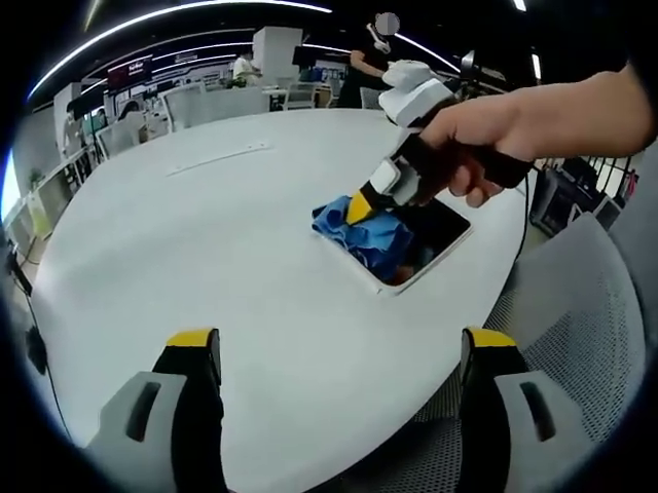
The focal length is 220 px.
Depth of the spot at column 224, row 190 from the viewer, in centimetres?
36.1 cm

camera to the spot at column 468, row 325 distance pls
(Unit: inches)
8.1 in

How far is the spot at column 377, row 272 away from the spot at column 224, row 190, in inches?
12.3 in

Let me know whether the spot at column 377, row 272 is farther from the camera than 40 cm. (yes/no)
No

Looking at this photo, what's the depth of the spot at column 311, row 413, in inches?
5.3 in

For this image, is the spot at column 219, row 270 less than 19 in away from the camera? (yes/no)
Yes

